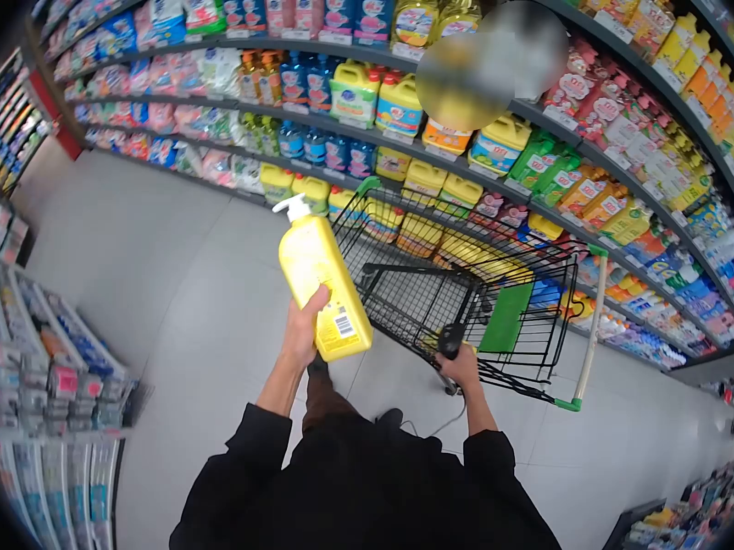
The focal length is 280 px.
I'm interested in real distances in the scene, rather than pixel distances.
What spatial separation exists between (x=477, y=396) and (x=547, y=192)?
2.394 feet

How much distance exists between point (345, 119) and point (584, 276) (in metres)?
1.303

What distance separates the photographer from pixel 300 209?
16.37 inches

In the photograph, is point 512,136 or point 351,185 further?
point 351,185

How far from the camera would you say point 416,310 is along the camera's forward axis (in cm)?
110.4

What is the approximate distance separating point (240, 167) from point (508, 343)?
163.7cm

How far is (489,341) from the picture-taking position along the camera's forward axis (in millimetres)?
873

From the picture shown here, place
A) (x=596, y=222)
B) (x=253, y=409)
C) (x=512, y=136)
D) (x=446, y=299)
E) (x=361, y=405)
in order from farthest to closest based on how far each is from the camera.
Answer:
(x=361, y=405), (x=446, y=299), (x=596, y=222), (x=512, y=136), (x=253, y=409)

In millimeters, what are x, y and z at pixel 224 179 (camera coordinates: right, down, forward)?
(-904, -597, 1554)

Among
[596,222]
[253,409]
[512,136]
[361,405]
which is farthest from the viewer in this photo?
[361,405]

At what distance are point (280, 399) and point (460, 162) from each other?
2.889ft

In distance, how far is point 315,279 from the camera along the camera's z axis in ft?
1.312

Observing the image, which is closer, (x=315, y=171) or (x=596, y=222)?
(x=596, y=222)

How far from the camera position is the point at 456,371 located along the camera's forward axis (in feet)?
1.858

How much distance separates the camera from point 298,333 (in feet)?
1.288

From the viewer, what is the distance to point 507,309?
0.887 m

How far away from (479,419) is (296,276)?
44.3 centimetres

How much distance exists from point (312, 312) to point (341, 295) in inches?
1.97

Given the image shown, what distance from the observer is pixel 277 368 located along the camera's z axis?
0.397 metres

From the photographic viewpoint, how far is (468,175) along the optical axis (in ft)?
3.064

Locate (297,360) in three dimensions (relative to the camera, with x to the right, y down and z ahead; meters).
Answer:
(-0.105, 0.128, 0.403)

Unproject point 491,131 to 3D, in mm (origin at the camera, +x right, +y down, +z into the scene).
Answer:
(372, -435, 714)

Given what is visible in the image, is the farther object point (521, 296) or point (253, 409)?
point (521, 296)
